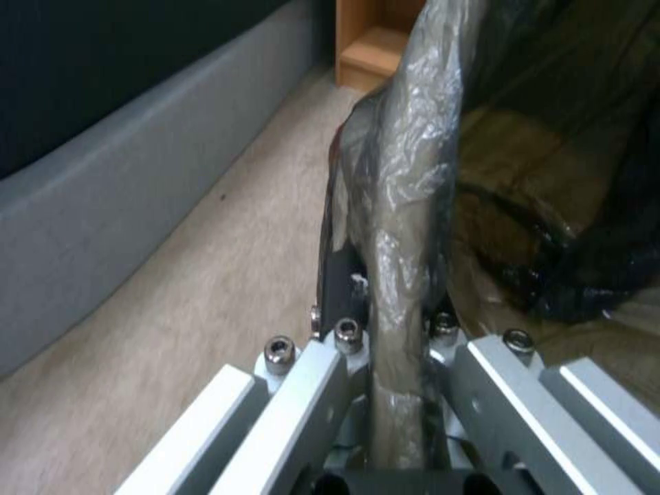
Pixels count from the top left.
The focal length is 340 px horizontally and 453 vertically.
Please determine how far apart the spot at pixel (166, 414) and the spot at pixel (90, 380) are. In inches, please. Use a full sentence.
Between the spot at pixel (166, 414) and the spot at pixel (90, 380), the distance is 5.0 in.

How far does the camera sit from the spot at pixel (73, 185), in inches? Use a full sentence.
The scene depth at the spot at pixel (73, 185) is 17.1 in.

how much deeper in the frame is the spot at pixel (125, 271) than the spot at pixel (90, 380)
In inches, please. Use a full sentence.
Taking the spot at pixel (90, 380) as the reference, the spot at pixel (125, 271) is farther away by 3.1 in.

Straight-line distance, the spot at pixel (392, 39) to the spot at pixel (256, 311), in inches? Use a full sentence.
The Euclidean distance from the spot at pixel (392, 39) to the spot at pixel (256, 311) measures 28.2 in.

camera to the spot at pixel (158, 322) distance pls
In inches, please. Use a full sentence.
The distance from the camera to the spot at pixel (158, 322) is 20.5 in.

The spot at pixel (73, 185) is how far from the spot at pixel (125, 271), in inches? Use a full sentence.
The estimated distance from the spot at pixel (73, 185) to the spot at pixel (125, 271) is 5.7 in.

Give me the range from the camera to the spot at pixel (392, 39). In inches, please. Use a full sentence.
The camera sees the spot at pixel (392, 39) at a depth of 36.9 in.

